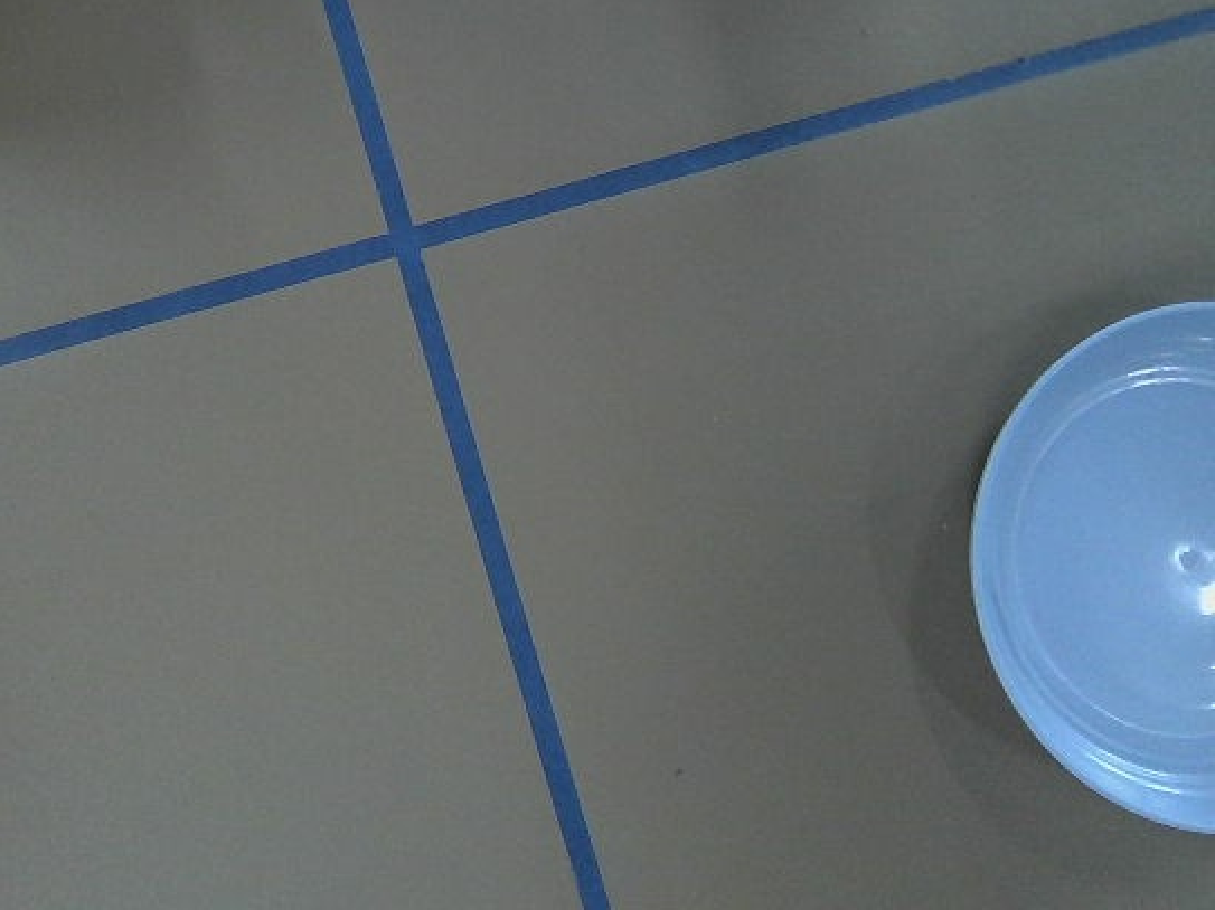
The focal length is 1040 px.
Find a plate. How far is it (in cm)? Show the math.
Position in the image: (1093, 531)
Edge pixels: (1093, 338), (1093, 788)
Size in pixels = 788 − 338 = 450 px
Physical size ≈ 16.9 cm
Distance = focal length × physical size / size in pixels = 1040 × 16.9 / 450 = 39.1 cm
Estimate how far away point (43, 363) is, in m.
0.401
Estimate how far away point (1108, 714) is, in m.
0.400
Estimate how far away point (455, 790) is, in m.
0.395
